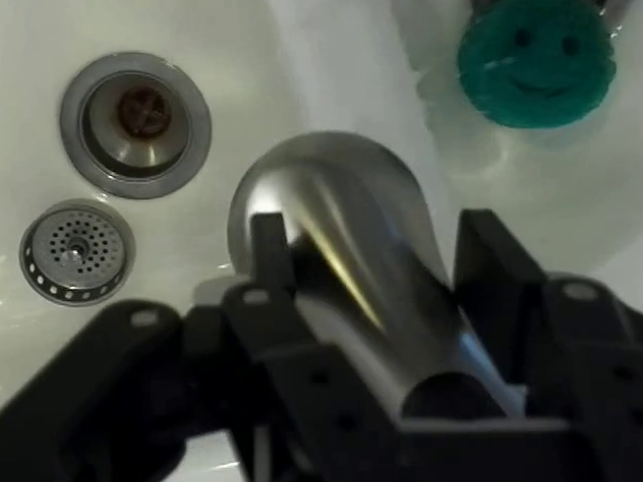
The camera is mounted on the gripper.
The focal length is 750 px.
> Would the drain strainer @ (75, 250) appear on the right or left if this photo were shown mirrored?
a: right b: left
a
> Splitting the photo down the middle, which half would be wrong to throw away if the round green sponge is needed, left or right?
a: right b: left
a
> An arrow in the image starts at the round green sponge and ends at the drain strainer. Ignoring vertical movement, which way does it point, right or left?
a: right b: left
b
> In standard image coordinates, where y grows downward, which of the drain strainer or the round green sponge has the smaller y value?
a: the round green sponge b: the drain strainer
a
